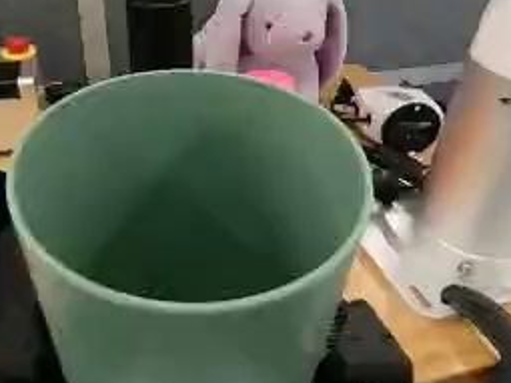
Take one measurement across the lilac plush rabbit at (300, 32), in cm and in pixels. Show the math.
Real size ≈ 19.1 cm
Opposite edges: (218, 9), (345, 45)
Size in pixels = √((345 − 218)² + (45 − 9)²) = 132 px
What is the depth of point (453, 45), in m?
1.006
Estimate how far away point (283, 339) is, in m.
0.085
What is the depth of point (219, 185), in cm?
13.9
